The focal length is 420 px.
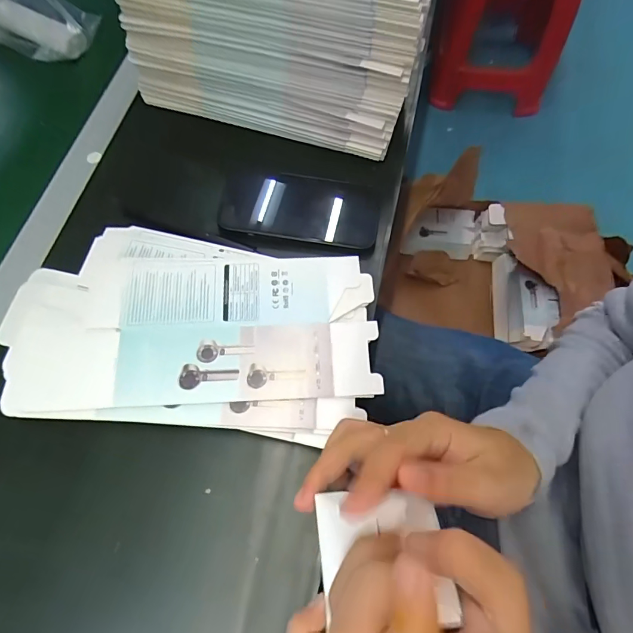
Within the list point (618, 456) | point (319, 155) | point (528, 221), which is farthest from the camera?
point (528, 221)

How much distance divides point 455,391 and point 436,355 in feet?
0.19

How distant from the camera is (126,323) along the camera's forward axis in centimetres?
32.7

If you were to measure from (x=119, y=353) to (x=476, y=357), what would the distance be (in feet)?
1.26

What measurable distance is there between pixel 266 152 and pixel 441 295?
0.82 m

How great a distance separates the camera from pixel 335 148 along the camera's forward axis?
16.95 inches

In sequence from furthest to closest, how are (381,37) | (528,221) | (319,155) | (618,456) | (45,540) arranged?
(528,221), (319,155), (381,37), (45,540), (618,456)

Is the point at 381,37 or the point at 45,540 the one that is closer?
the point at 45,540

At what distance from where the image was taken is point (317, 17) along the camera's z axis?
344mm

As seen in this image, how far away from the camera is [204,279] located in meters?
0.34

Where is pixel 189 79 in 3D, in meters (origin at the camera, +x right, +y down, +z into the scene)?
(-0.127, -0.238, 0.421)

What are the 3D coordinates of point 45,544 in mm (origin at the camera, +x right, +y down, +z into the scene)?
(-190, 160, 294)

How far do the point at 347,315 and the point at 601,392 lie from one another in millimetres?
184

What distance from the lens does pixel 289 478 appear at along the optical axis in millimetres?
314

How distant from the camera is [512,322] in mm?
996

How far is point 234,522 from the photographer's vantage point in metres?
0.32

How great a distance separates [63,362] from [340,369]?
0.695 feet

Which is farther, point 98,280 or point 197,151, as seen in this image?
point 197,151

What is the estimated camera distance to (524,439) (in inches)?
9.85

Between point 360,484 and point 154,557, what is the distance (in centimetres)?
20.0

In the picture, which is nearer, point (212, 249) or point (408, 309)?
point (212, 249)

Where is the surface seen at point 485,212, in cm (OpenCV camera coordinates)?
(47.6, -29.2, 118.3)

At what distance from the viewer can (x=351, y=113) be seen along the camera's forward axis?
0.39 meters
